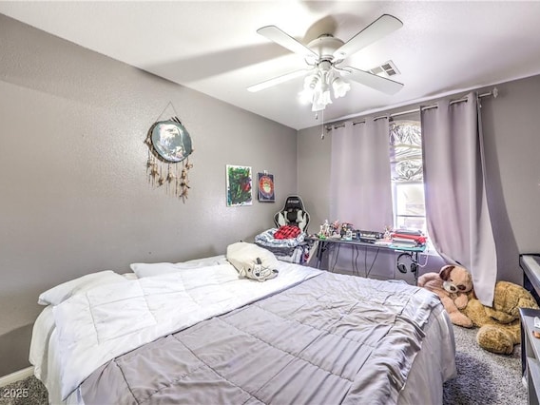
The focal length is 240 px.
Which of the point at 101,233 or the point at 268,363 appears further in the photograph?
the point at 101,233

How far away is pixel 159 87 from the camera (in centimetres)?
244

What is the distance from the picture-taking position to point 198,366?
1001 millimetres

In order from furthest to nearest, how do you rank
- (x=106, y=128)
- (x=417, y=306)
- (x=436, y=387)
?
(x=106, y=128) → (x=417, y=306) → (x=436, y=387)

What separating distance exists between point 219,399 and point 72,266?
178 cm

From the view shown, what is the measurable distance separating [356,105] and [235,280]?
104 inches

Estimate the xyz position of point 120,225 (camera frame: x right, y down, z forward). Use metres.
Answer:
(-1.33, 0.21, 2.20)

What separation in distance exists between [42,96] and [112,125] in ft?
1.48

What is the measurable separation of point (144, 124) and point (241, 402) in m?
2.37

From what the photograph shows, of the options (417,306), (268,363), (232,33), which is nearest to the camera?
(268,363)

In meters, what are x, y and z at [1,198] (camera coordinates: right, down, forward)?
(-1.79, -0.03, 1.68)

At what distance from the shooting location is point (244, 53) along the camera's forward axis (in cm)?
202

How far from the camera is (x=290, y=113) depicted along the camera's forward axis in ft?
11.1

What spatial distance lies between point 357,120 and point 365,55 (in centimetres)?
149

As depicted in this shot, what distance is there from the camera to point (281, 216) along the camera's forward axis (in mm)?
3645

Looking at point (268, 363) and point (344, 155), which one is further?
point (344, 155)

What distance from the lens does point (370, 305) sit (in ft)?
4.85

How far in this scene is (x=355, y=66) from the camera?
2.16 meters

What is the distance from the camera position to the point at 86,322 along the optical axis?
1.29 meters

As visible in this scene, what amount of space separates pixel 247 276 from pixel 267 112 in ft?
7.62

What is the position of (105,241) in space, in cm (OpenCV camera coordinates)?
(-141, 34, 211)

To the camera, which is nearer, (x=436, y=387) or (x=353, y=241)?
(x=436, y=387)

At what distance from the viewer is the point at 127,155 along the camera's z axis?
2247 mm
